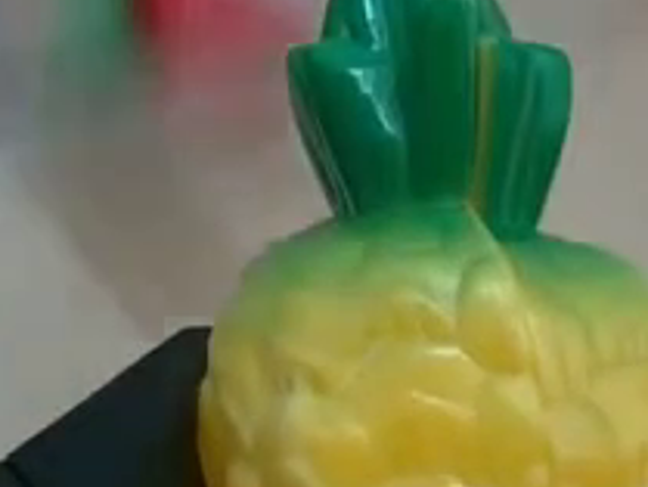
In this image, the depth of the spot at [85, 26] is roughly 0.210 m.
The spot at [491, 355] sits 0.076 m from the camera.
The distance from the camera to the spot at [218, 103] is 0.203 m.
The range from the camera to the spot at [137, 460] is 0.075 m.
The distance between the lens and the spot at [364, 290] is 0.079 m.
